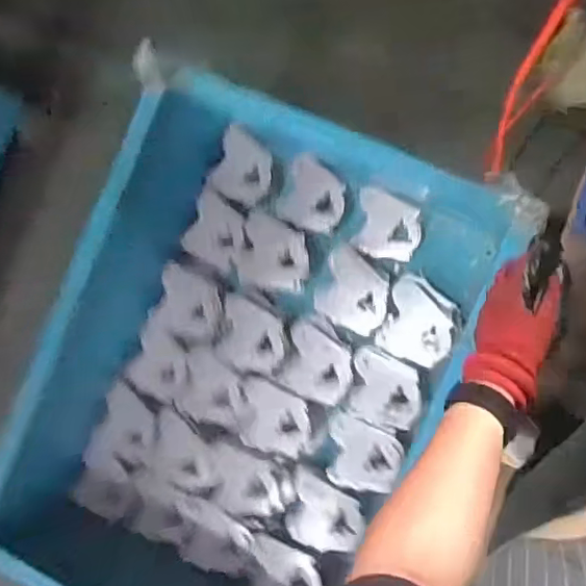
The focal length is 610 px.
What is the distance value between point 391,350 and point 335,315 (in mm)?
137

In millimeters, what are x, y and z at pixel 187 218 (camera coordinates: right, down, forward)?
(-222, -166, 1386)

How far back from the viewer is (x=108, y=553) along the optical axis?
4.467 ft

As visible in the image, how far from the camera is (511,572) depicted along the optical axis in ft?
0.976

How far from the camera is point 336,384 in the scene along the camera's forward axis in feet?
4.195

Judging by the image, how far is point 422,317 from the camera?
120.1 cm

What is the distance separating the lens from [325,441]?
1.292 meters

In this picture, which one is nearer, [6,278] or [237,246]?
[237,246]

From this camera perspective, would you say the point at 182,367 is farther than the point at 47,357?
Yes

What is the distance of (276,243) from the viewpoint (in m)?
1.304

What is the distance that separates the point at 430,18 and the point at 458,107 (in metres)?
0.234

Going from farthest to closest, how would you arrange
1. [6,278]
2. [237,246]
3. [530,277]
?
[6,278]
[237,246]
[530,277]

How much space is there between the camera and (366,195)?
1.255 m

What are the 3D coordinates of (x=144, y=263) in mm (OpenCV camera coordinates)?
(-294, -62, 1306)

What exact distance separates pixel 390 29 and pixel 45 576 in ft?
4.688

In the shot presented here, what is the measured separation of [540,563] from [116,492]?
123.7cm

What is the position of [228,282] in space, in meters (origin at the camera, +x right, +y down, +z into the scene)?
(-0.130, -0.024, 1.333)

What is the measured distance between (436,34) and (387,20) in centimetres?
13.0

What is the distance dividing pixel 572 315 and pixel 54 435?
3.356 feet

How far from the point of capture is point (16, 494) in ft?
4.038

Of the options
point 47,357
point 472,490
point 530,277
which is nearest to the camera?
point 472,490

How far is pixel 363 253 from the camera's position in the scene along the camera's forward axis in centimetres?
127.1

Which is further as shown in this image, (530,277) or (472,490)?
(530,277)
